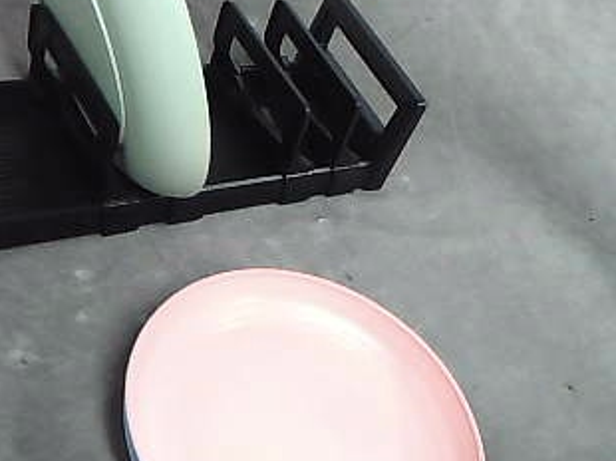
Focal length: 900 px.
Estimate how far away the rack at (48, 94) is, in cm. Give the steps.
Physical size ≈ 13.4 cm
Edges: (33, 6), (74, 235)
Apparent size = √((74 − 33)² + (235 − 6)²) = 233 px
Distance from the camera = focal length × physical size / apparent size = 900 × 13.4 / 233 = 51.8 cm
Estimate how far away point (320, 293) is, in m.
0.538
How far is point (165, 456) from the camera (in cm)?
45.2
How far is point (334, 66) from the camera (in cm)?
59.2
